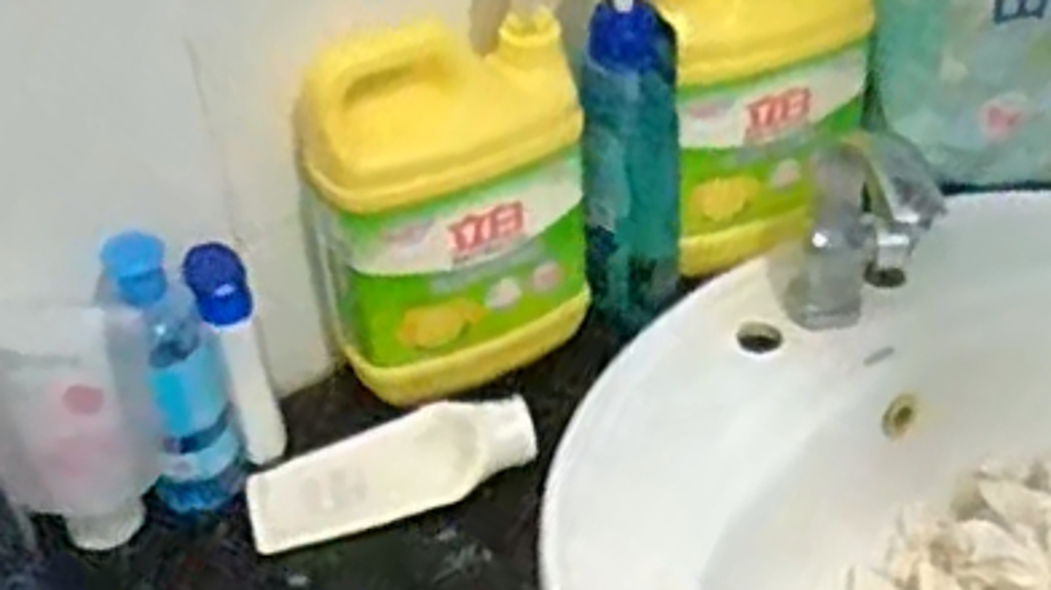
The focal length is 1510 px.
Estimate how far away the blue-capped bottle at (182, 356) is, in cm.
77.3
